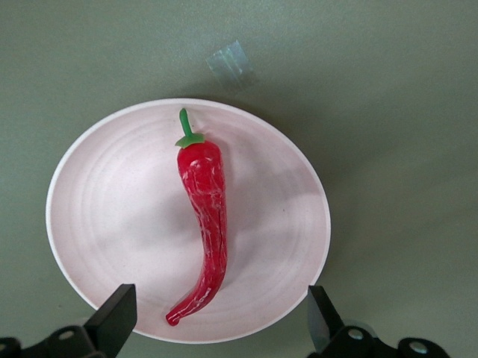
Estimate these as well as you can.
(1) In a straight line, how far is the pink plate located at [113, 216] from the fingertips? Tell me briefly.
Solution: 10.5 centimeters.
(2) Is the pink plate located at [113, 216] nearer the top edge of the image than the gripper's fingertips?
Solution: Yes.
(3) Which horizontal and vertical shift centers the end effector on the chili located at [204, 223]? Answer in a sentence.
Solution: Move 1.4 centimeters left and 3.3 centimeters up.
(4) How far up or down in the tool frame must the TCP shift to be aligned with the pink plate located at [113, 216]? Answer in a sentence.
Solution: Shift 3.2 centimeters up.
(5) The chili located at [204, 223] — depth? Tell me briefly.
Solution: 19.0 centimeters, roughly.
